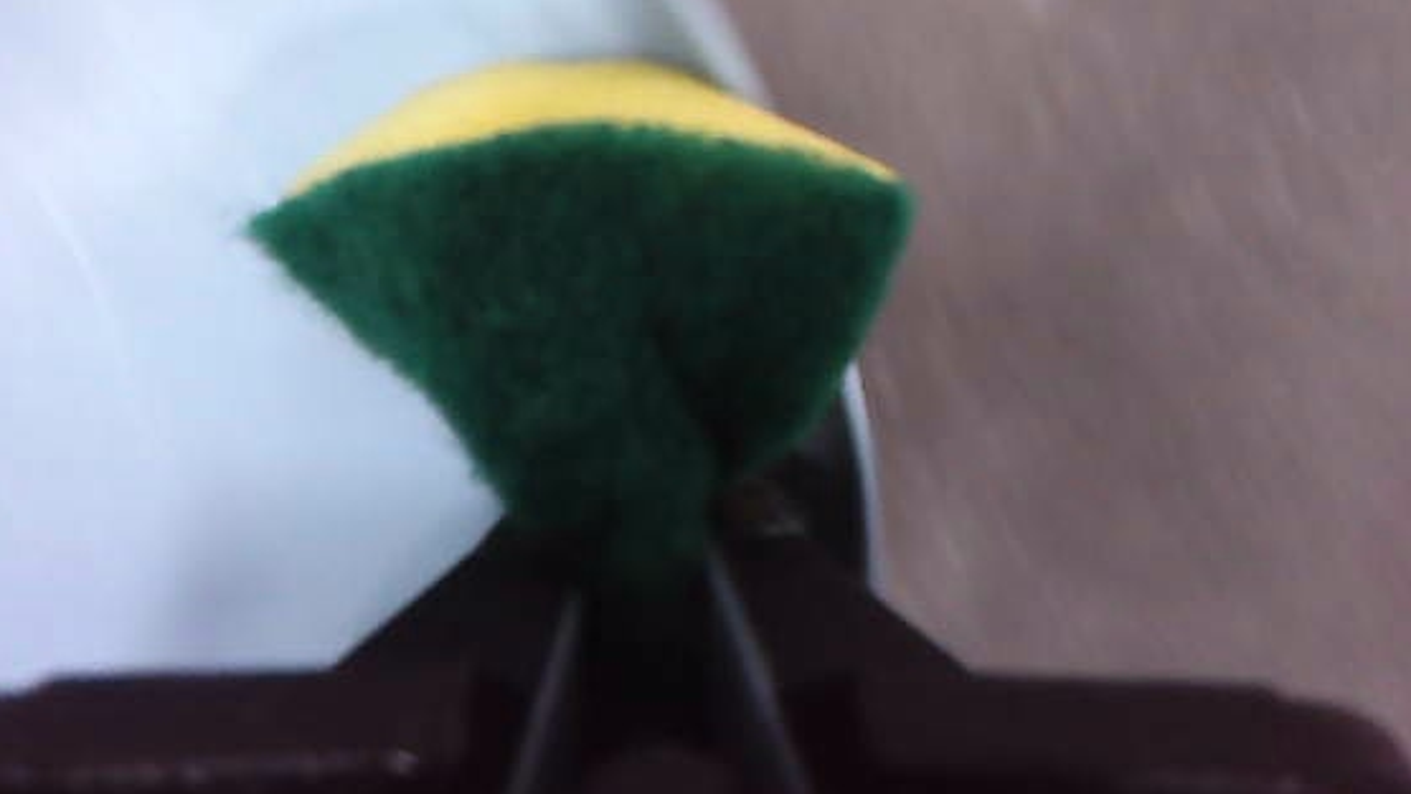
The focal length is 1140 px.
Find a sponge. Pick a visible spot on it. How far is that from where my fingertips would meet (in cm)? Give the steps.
Where the fingertips would meet: pixel (640, 453), depth ~ 13.4 cm
Sponge: pixel (617, 267), depth ~ 9.1 cm
Forward = object depth - fingertip depth = 9.1 - 13.4 = -4.3 cm
Right of the fingertips ~ -0.2 cm
Down from the fingertips ~ -2.3 cm
Straight-line distance = sqrt(forward**2 + right**2 + down**2) = sqrt((-4.3)**2 + (-0.2)**2 + (-2.3)**2) = 4.9 cm
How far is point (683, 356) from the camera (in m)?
0.095
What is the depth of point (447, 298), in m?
0.091
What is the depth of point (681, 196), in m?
0.090
